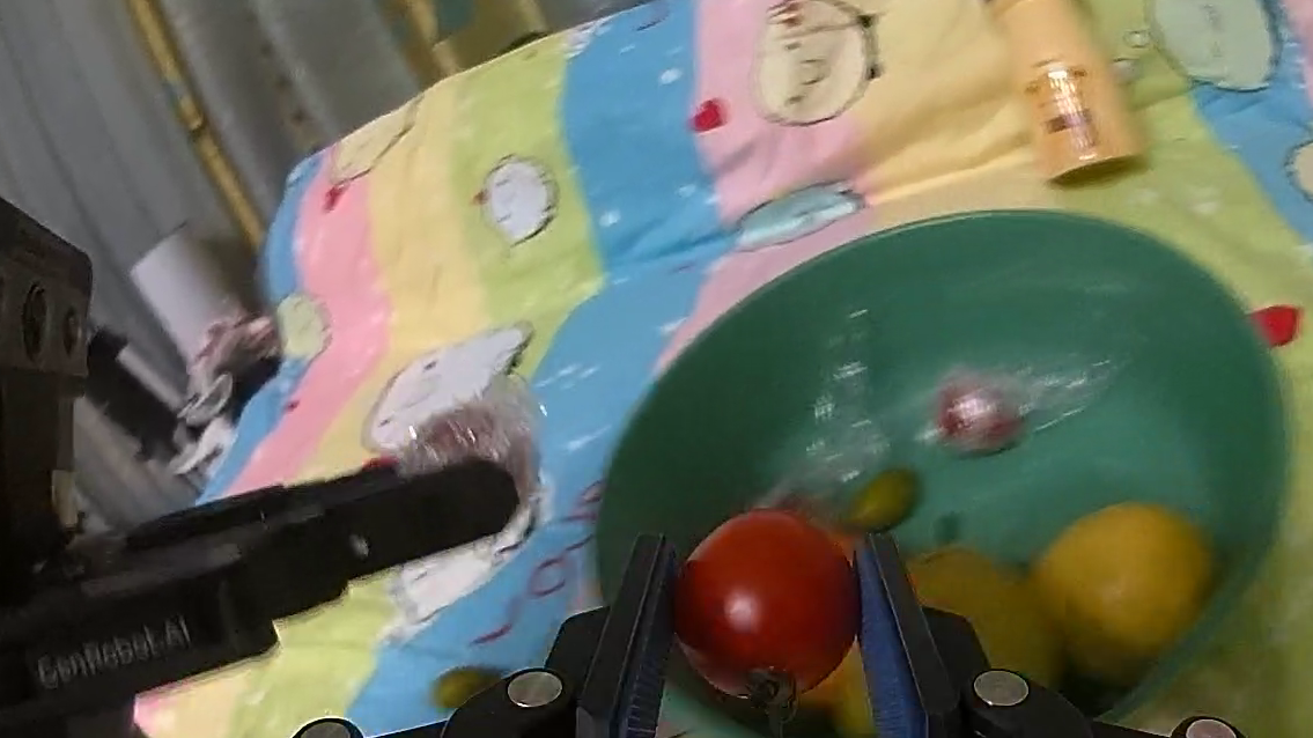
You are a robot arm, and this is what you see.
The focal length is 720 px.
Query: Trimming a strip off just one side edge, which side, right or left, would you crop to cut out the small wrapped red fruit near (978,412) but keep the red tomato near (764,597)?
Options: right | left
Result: right
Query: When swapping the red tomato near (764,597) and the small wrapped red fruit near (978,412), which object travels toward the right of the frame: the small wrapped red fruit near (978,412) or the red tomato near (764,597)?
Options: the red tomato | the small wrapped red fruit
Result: the red tomato
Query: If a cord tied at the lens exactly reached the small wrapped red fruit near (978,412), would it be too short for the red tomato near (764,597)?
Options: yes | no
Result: no
